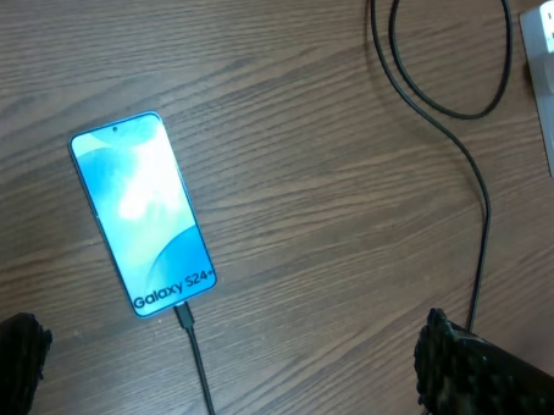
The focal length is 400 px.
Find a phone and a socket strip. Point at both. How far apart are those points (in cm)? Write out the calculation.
Phone: pixel (122, 151), depth ~ 31.7 cm
Socket strip: pixel (548, 22), depth ~ 44.5 cm
Offset across the image ~ 47.3 cm
Depth offset = 44.5 - 31.7 = 12.8 cm
Straight-line distance = sqrt(offset across the image**2 + depth offset**2) = sqrt(47.3**2 + 12.8**2) = 49.0 cm
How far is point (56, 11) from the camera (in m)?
0.309
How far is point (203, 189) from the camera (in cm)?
34.8
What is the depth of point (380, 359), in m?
0.409
